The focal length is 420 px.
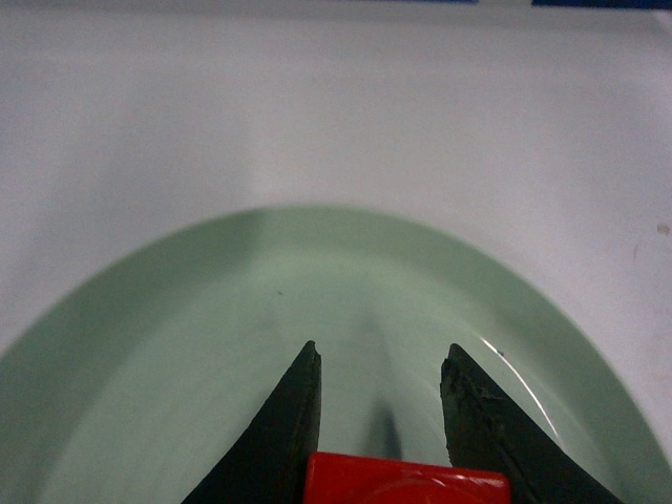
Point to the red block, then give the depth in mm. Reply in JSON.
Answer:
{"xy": [405, 485], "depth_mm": 64}

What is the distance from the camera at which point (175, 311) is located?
128 mm

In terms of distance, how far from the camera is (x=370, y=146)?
0.609ft

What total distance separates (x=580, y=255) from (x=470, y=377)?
0.327 ft

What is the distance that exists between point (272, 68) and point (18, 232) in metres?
0.135

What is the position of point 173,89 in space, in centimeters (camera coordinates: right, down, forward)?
(-8.1, -8.2, 20.0)

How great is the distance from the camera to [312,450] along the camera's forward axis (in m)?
0.088

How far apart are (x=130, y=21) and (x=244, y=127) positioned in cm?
11.2

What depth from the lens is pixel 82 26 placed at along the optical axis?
225 millimetres

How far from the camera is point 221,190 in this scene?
6.53 inches

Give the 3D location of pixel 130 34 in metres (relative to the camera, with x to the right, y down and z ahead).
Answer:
(-0.114, -0.121, 0.224)

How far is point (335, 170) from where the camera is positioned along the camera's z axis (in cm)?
17.5

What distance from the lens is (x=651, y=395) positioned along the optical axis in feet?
0.416

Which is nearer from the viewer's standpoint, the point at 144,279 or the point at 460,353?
the point at 460,353

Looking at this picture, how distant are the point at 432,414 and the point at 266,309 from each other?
5.9 cm

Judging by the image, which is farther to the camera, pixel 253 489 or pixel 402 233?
pixel 402 233

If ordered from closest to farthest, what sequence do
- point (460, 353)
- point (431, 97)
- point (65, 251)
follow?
point (460, 353) → point (65, 251) → point (431, 97)

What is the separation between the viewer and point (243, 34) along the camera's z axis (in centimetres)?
22.9

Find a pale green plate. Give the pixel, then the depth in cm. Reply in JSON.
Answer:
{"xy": [158, 345], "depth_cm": 12.3}
